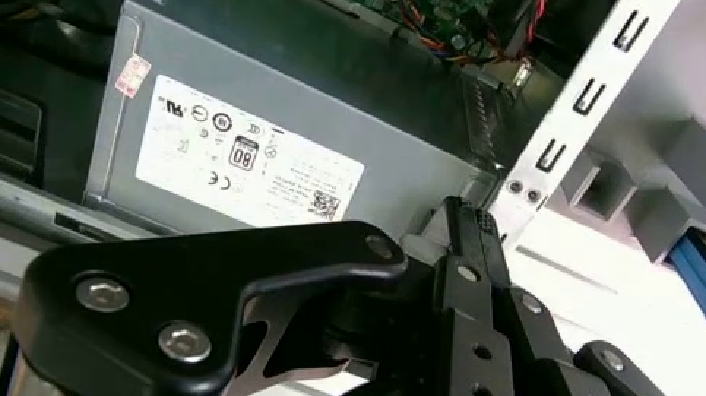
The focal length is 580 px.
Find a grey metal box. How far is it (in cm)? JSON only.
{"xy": [252, 46], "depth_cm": 20.4}
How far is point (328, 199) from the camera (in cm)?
22.0
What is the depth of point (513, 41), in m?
0.186
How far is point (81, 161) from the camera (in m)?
0.265
